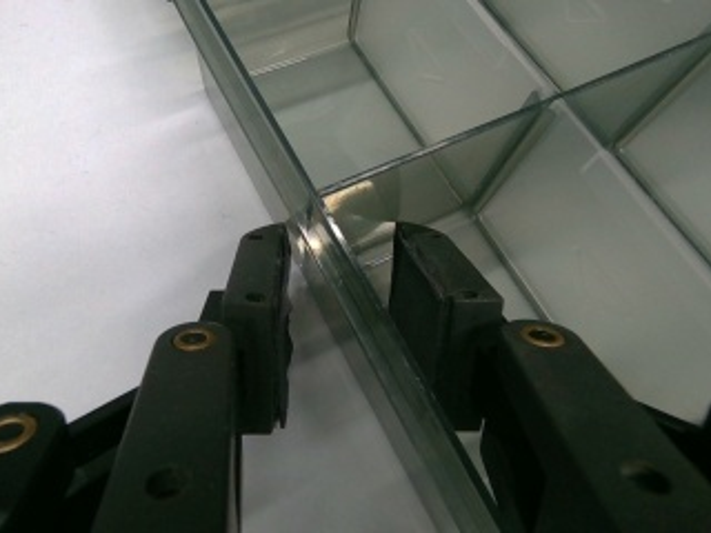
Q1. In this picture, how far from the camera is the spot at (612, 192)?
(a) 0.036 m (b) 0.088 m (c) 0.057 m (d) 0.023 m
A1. (b)

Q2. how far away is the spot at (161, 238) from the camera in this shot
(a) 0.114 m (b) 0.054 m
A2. (a)

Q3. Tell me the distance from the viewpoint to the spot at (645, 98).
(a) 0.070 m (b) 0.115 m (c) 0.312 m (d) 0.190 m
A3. (b)

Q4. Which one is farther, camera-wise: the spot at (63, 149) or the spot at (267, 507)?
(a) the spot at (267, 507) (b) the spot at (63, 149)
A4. (b)

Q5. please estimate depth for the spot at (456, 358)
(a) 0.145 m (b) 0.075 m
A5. (b)

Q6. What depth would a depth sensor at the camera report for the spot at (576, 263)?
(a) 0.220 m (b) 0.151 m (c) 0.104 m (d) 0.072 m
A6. (c)

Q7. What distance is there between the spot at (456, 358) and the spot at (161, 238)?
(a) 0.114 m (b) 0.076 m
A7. (b)

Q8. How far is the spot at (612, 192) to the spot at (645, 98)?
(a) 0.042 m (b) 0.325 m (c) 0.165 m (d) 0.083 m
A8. (a)

